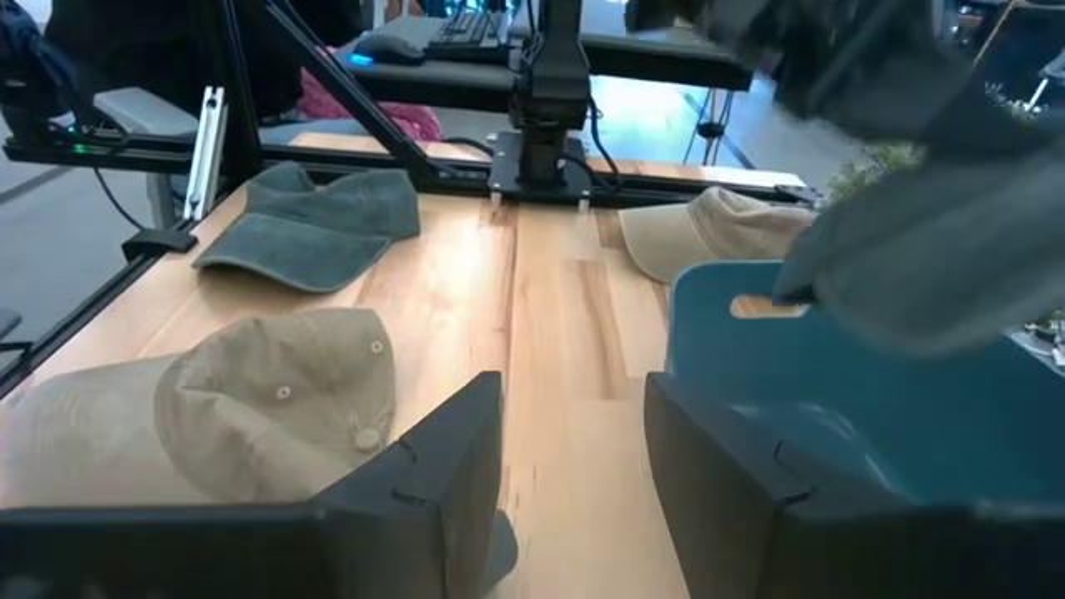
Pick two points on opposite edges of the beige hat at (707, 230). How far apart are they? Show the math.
Actual span ≈ 17.8 cm
Endpoints: (628, 248), (809, 209)
Span in the image = √((809 − 628)² + (248 − 209)²) = 185 px
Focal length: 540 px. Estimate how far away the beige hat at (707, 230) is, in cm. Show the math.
Distance from the camera = focal length × actual span / span in the image = 540 × 17.8 / 185 = 52.0 cm
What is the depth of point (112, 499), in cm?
28.1
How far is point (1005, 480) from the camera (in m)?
0.29
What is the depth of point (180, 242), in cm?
50.8
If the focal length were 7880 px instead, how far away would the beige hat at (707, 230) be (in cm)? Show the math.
Distance from the camera = focal length × actual span / span in the image = 7880 × 17.8 / 185 = 758.2 cm
